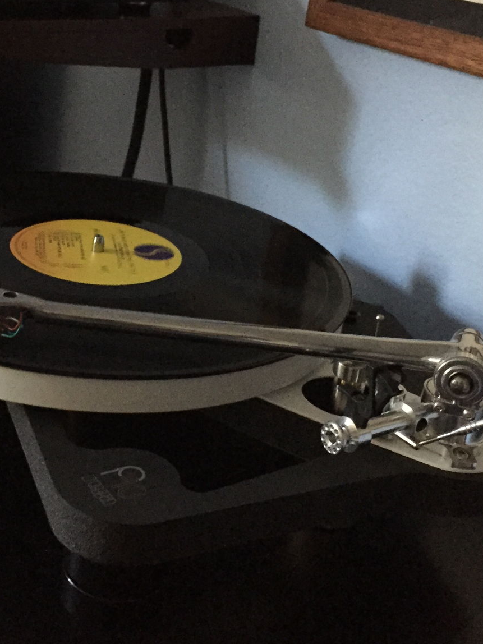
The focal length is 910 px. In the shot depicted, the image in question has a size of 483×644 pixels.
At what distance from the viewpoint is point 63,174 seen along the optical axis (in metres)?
0.94

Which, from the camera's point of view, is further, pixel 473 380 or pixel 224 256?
pixel 224 256

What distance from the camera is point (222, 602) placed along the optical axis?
1.93 feet

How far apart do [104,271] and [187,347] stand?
0.16 meters

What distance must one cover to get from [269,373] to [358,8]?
452mm

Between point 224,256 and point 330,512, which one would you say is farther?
point 224,256

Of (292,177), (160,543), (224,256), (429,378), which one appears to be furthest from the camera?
(292,177)

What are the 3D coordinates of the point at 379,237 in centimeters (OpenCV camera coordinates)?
(14, -9, 95)

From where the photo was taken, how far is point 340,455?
0.60 metres

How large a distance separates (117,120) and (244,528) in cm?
90

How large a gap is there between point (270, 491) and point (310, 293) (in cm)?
24

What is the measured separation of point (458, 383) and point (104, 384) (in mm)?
218

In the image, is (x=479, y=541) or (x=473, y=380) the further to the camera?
(x=479, y=541)

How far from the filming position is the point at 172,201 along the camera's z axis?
916 millimetres

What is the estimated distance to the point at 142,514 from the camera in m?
0.51

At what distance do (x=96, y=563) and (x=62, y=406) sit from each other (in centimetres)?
10

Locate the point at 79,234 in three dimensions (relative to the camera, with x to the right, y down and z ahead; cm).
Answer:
(-15, -8, 82)

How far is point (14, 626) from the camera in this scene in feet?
1.78

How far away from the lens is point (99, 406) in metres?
0.59

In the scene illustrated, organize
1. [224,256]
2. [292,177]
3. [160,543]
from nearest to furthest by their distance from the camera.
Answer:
[160,543]
[224,256]
[292,177]

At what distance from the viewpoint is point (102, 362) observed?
59 cm

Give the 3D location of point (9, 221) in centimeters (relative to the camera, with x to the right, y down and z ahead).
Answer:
(-21, -9, 81)

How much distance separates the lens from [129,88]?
4.19ft
